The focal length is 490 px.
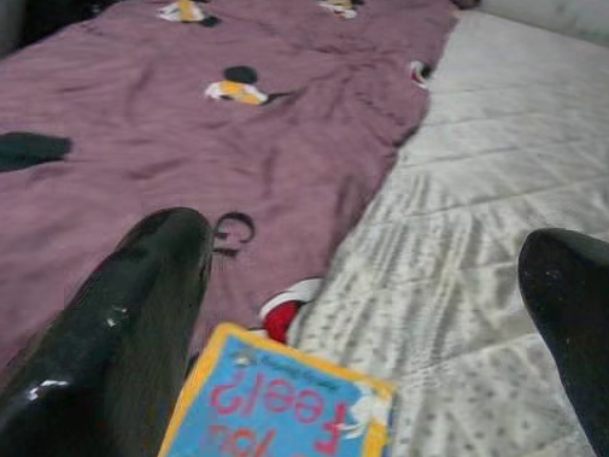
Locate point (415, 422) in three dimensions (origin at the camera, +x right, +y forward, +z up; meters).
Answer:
(0.092, 0.405, -0.161)

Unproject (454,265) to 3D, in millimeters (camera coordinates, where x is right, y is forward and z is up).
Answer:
(168, 543, -42)

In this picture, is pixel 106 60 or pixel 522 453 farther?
pixel 106 60

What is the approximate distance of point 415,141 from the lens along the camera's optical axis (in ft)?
2.388

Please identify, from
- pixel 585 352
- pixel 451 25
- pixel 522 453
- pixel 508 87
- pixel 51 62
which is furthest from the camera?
pixel 451 25

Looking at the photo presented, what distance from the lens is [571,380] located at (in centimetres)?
8.1

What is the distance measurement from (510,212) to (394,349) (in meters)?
0.283

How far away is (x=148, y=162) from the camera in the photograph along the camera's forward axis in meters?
0.584

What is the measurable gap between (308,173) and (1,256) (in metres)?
0.322

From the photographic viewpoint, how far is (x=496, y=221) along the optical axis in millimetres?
609

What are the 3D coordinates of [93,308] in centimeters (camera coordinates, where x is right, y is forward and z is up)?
(-2.7, 6.5, -1.0)

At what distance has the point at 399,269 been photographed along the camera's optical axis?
53.0cm

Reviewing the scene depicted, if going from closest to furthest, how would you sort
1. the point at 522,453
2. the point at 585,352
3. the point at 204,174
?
the point at 585,352, the point at 522,453, the point at 204,174

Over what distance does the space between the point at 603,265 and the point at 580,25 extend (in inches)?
54.53

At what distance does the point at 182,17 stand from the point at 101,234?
25.75 inches

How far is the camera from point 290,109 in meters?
0.719

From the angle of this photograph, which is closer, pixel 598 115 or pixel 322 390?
pixel 322 390

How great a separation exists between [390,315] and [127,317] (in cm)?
43.8

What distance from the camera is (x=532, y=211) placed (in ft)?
2.071

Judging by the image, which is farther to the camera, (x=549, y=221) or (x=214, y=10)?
(x=214, y=10)

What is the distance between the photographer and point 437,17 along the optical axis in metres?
1.087

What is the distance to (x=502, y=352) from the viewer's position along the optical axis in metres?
0.462

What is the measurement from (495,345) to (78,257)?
0.380 metres
